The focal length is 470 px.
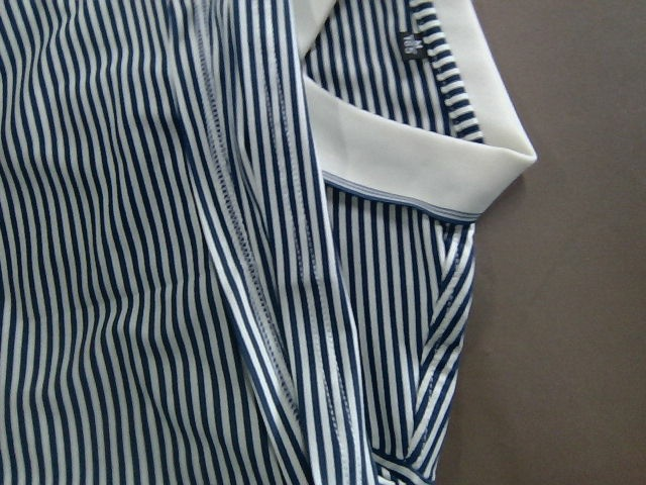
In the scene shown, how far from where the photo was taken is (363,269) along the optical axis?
0.719 feet

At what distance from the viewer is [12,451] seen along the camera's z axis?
0.221 metres

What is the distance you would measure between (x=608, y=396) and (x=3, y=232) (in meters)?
0.302

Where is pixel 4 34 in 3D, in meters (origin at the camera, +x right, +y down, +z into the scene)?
(-0.171, -0.110, 0.248)

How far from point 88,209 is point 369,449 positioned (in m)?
0.178

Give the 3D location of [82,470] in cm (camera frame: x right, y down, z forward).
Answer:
(-11.3, 10.7, 21.7)

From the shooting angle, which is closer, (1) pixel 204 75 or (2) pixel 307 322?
(2) pixel 307 322

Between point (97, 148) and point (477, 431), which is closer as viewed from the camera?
point (477, 431)

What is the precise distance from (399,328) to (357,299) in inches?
0.91

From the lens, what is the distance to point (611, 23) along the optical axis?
0.231 metres

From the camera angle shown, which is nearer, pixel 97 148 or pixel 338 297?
pixel 338 297

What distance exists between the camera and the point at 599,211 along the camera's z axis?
0.219m

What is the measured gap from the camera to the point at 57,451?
22.0 centimetres

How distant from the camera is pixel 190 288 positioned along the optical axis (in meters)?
0.220

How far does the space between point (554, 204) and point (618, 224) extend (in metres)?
0.030

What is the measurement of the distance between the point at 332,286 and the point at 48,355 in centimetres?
14.4

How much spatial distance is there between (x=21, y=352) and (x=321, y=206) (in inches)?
6.46

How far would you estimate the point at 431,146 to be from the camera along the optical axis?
220mm

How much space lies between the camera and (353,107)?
229 millimetres

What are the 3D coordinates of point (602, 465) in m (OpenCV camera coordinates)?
(0.123, 0.099, 0.205)

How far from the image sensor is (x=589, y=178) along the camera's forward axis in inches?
8.72
